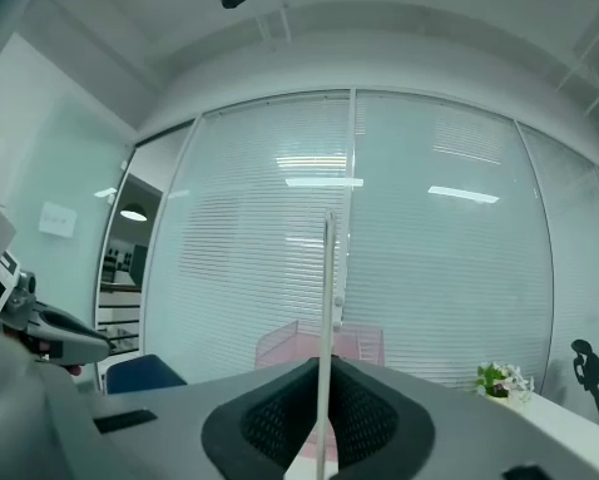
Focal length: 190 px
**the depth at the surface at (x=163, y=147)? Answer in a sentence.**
The surface at (x=163, y=147) sits 176.8 cm from the camera.

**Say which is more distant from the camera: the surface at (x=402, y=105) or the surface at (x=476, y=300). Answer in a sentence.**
Measured from the camera, the farther of the surface at (x=402, y=105) and the surface at (x=476, y=300) is the surface at (x=402, y=105).

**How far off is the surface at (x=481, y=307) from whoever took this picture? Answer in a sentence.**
From the lens, the surface at (x=481, y=307) is about 53.2 cm away.

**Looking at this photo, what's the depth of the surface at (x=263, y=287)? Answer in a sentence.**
Measured from the camera, the surface at (x=263, y=287) is 80.4 cm away.

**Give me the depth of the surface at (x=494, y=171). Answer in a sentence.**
The camera's distance to the surface at (x=494, y=171) comes out to 67.5 cm.

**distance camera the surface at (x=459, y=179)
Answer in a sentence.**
The image puts the surface at (x=459, y=179) at a depth of 71.5 cm.

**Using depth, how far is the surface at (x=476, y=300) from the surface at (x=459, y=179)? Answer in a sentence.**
Measured in 3D, the distance from the surface at (x=476, y=300) to the surface at (x=459, y=179) is 57.7 cm.

